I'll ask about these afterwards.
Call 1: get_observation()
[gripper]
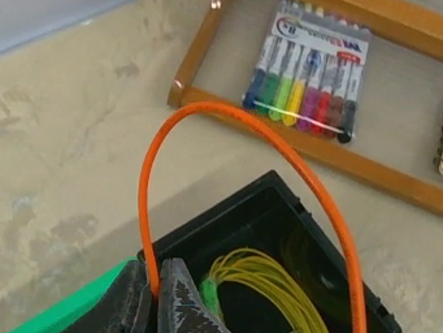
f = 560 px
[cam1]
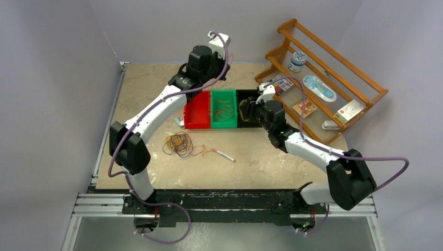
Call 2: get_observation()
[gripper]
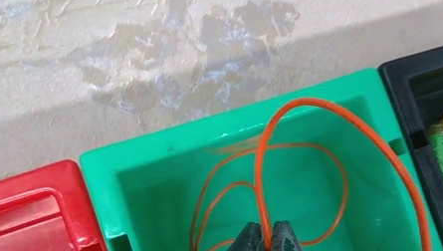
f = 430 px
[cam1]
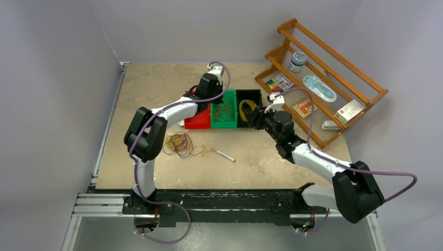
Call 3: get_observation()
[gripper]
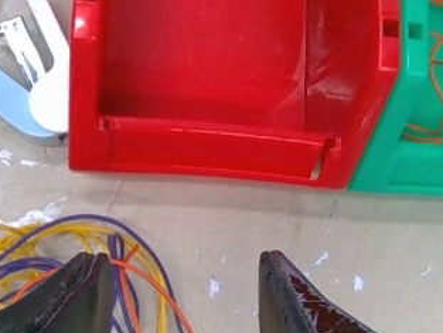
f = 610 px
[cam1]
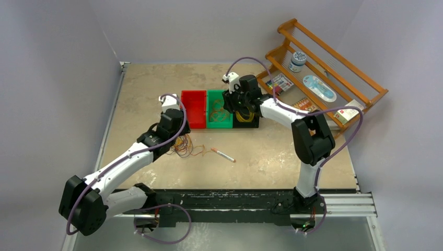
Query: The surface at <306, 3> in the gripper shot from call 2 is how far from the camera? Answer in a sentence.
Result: Along the camera's viewing axis, the surface at <306, 3> in the gripper shot from call 2 is 263 millimeters out.
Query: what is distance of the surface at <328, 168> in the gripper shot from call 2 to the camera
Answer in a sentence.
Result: The surface at <328, 168> in the gripper shot from call 2 appears at a camera distance of 232 millimeters.
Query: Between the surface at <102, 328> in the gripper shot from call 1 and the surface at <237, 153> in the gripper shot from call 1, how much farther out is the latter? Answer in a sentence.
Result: Relative to the surface at <102, 328> in the gripper shot from call 1, the surface at <237, 153> in the gripper shot from call 1 is further back by 414 millimeters.
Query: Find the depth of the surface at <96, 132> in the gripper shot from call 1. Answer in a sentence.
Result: The camera depth at the surface at <96, 132> in the gripper shot from call 1 is 490 millimeters.
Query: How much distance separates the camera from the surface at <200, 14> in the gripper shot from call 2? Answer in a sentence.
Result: In camera coordinates, the surface at <200, 14> in the gripper shot from call 2 has a depth of 257 millimeters.
